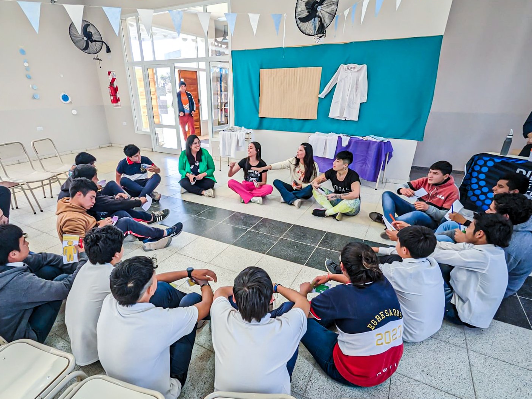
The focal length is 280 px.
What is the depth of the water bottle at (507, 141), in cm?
335.4
